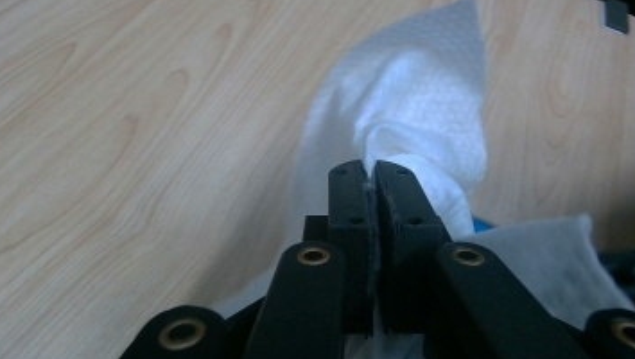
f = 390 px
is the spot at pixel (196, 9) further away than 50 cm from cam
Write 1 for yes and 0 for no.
0

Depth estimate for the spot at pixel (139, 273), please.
It's roughly 17.3 cm from the lens.

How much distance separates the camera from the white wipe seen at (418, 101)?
Maybe 15.3 cm.

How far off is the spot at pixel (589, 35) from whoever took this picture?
Roughly 30.7 cm from the viewpoint.

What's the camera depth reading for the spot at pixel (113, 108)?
The camera is 21.2 cm from the spot at pixel (113, 108).

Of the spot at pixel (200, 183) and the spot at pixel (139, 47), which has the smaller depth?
I'd say the spot at pixel (200, 183).

